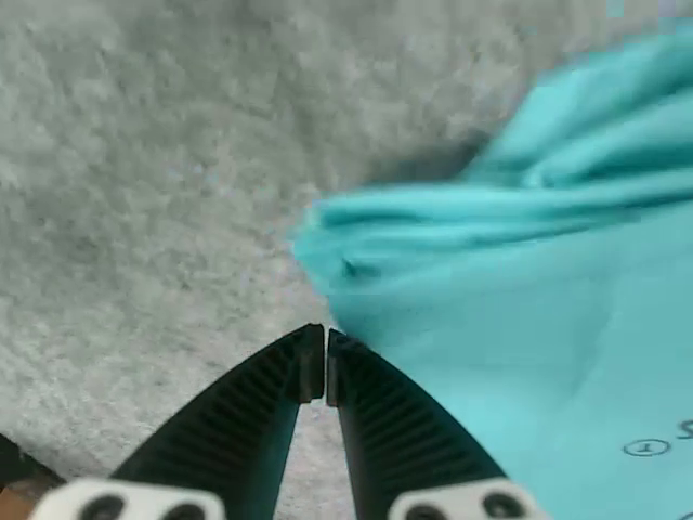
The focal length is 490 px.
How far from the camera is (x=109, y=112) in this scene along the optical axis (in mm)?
117

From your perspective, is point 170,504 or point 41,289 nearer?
point 170,504

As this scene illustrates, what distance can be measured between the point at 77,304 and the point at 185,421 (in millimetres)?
93

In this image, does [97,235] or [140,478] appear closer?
[140,478]

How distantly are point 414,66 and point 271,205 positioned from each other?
0.166ft

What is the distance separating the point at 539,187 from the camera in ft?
0.35

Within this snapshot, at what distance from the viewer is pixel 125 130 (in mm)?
120

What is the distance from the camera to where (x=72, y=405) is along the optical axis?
20.0cm

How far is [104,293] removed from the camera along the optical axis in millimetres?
156

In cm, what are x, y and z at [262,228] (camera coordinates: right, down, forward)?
(-2.6, -0.9, 13.4)

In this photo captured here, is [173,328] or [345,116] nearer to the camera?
[345,116]

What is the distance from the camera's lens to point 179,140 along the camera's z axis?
0.393ft

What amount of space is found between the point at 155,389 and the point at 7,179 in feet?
0.30

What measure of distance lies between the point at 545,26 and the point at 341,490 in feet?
0.64

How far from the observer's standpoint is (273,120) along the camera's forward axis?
0.374ft

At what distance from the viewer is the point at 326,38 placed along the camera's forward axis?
4.00 inches

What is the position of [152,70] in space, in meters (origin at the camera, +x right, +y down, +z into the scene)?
(-0.046, -0.042, 0.110)
